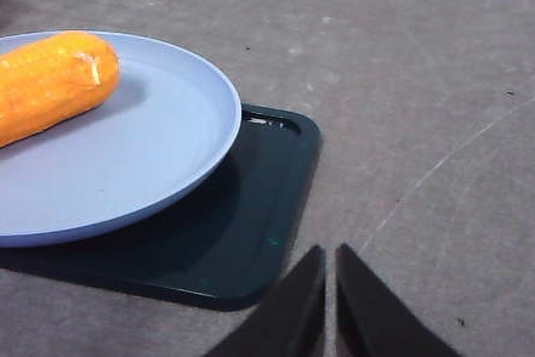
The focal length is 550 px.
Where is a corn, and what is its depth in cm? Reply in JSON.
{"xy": [15, 97], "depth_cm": 29.5}
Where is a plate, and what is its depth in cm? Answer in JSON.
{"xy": [161, 145], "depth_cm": 33.2}
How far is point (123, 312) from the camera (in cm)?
23.9
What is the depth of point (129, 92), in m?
0.372
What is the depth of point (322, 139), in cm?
37.3
